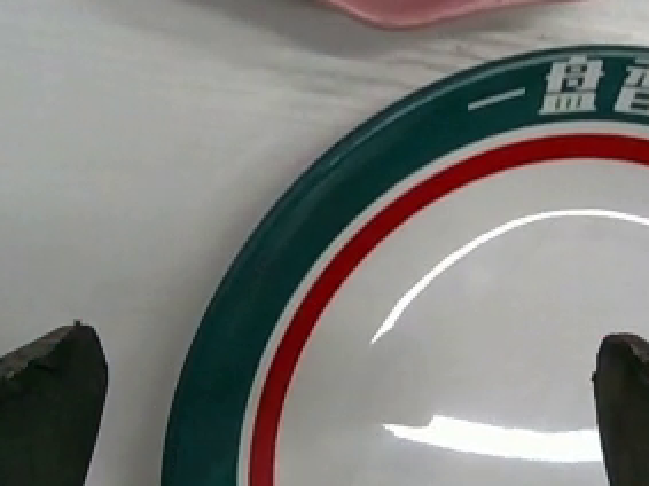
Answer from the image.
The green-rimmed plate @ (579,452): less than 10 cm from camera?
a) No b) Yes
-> a) No
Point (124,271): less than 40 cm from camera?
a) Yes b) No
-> a) Yes
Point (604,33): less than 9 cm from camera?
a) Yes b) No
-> b) No
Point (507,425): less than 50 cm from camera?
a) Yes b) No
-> a) Yes
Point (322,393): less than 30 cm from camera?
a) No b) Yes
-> b) Yes
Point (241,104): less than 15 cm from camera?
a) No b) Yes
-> a) No
